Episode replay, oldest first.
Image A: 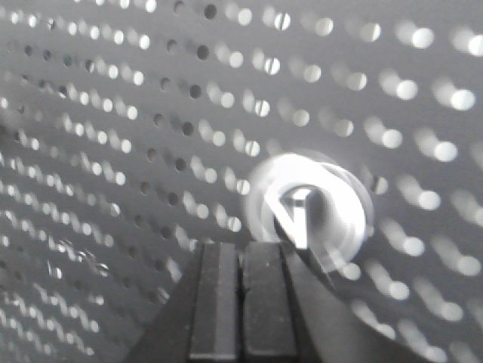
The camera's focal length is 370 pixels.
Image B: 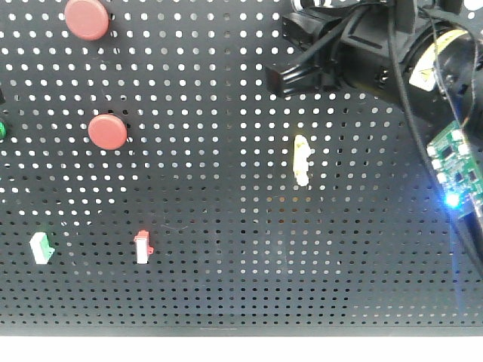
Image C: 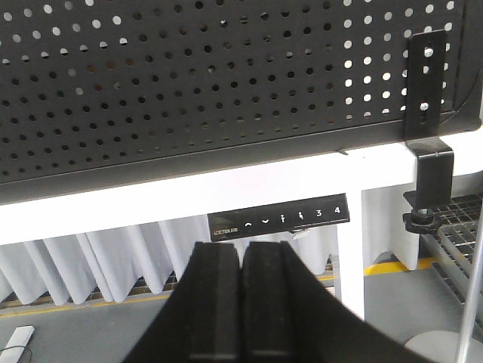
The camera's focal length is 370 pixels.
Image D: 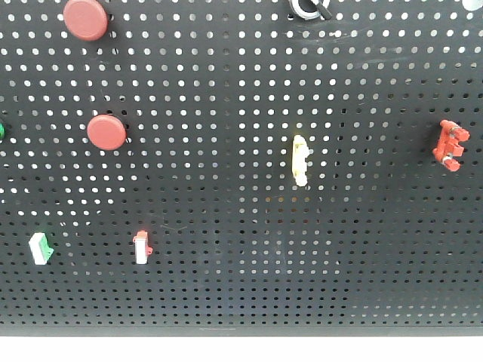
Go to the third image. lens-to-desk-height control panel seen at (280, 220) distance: 34.3 centimeters
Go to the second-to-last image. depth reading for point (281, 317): 8.0 centimeters
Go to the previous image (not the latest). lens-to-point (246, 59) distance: 30.4 centimeters
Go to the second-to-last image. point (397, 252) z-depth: 129.7 centimeters
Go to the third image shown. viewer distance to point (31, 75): 30.7 centimeters
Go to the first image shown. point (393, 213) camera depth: 14.1 centimeters
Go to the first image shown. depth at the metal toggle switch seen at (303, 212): 13.4 centimeters
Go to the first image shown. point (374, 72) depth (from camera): 13.7 centimeters
